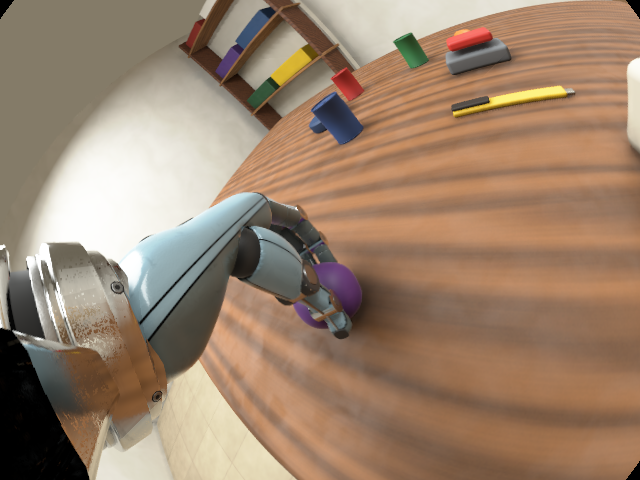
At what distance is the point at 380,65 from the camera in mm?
764

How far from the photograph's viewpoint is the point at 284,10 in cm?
134.4

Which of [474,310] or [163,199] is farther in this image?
[163,199]

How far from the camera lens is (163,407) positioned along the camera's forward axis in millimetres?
1849

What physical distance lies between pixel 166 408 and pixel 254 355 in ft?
9.552

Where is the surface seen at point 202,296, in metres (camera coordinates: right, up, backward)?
(-0.035, -0.017, -0.063)

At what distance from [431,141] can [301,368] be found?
1.031 feet

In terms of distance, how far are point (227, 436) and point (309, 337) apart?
5.361 ft

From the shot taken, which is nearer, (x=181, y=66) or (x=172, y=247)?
(x=172, y=247)

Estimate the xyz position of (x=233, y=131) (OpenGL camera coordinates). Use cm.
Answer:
(-113.0, 141.8, -269.7)

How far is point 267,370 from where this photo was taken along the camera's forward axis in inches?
8.96

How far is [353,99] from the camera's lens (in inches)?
25.26

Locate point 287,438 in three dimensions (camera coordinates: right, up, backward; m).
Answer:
(-0.030, -0.180, -0.158)

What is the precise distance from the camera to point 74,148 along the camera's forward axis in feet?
4.431

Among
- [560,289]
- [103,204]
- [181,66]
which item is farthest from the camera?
[181,66]

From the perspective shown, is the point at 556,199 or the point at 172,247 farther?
the point at 556,199

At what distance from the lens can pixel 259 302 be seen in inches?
12.48

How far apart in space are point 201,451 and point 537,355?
2157 mm

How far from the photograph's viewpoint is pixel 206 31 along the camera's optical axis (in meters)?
1.704

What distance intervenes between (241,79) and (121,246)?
248.3cm

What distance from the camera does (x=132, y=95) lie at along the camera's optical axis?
1744mm

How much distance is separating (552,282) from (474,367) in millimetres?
79

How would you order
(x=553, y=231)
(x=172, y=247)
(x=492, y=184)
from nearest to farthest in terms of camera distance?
(x=172, y=247) < (x=553, y=231) < (x=492, y=184)
